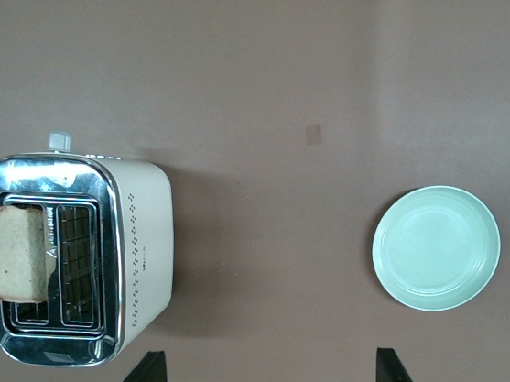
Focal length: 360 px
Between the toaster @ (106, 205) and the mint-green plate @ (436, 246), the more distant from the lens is the mint-green plate.
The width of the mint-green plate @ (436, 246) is 0.198 m.
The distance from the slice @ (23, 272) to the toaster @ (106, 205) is 0.117 m.
